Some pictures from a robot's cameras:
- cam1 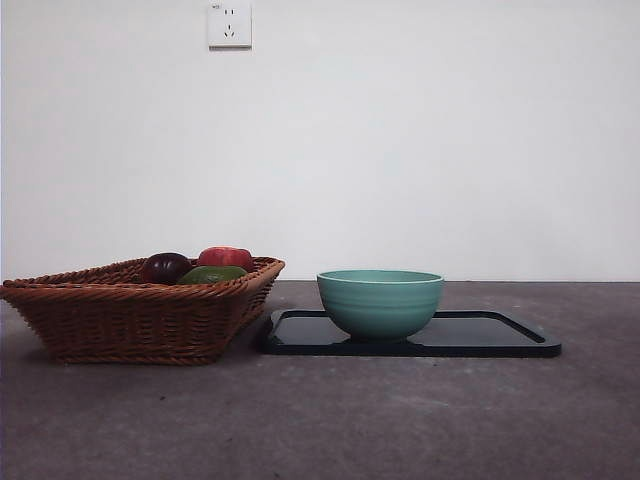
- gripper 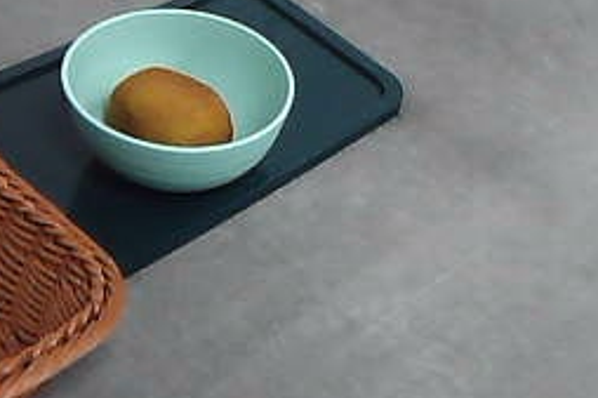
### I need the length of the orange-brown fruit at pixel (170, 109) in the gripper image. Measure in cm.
6.8

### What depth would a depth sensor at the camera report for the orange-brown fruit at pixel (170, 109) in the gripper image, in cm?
57.0

